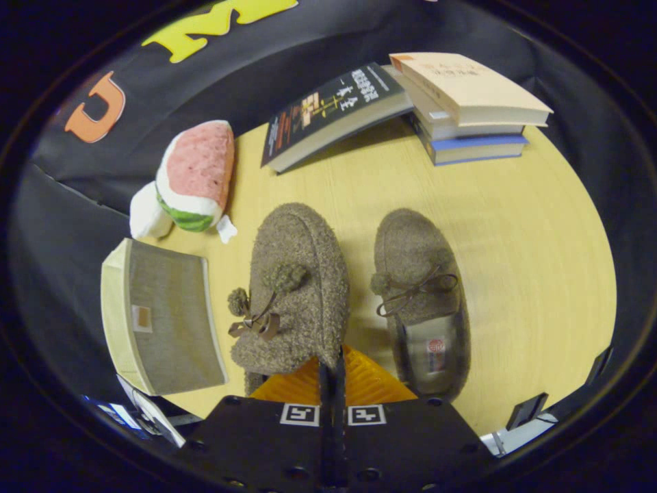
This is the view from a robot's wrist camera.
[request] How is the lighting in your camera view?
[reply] The table is brightly and fairly evenly lit, while the edges of the round fisheye view are dark.
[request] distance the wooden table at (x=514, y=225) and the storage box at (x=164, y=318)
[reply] about 50.3 centimetres
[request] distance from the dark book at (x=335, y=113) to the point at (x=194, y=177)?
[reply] about 26.1 centimetres
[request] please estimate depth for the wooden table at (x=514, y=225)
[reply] about 20.6 centimetres
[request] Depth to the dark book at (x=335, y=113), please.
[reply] about 26.4 centimetres
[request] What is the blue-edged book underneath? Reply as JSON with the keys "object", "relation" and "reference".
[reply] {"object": "blue-edged book", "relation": "under", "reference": "other books in the stack"}
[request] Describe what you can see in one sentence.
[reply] My gripper is over a light wooden table with a pair of fuzzy brown shoes, some books, a pale fabric bin and a soft-looking watermelon-slice item, with dark cloth and colourful letters behind.
